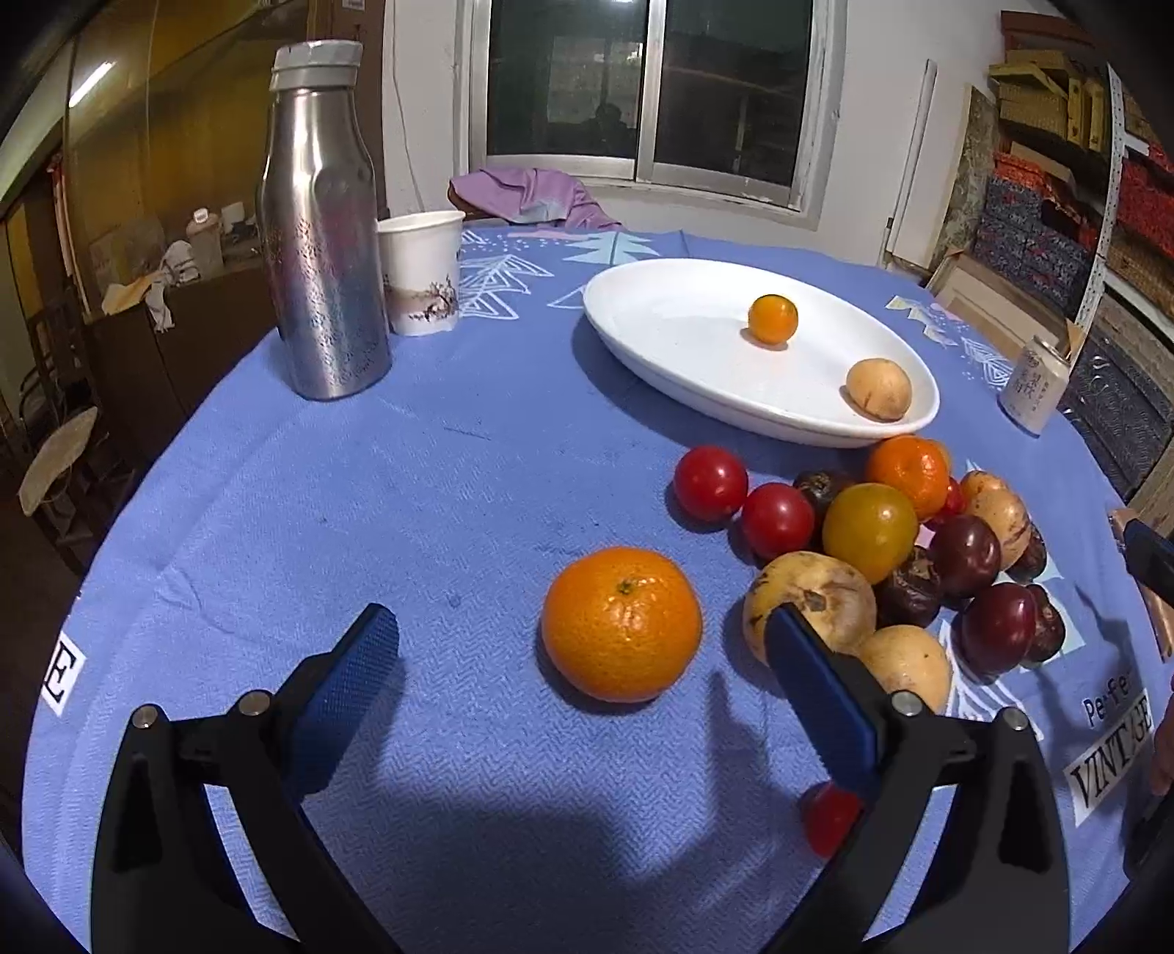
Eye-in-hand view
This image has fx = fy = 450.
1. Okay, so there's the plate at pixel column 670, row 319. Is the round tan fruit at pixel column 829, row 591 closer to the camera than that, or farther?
closer
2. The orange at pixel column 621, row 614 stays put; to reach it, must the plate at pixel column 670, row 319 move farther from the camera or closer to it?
closer
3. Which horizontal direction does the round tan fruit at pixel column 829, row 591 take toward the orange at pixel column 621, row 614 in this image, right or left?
left
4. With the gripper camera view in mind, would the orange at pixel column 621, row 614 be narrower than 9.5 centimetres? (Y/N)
Y
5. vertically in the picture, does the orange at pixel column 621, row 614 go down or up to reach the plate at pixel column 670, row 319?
up
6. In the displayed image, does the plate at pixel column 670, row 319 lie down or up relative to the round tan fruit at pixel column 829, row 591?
up
